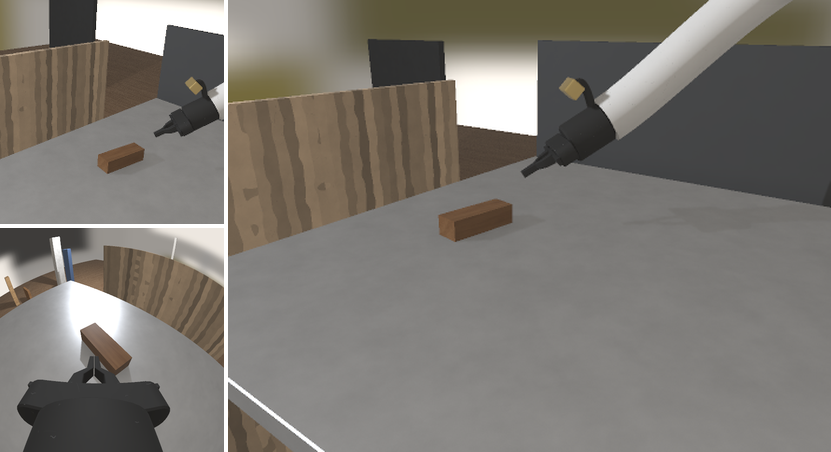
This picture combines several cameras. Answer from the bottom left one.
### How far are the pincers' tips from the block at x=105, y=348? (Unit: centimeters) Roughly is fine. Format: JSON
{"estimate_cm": 9}

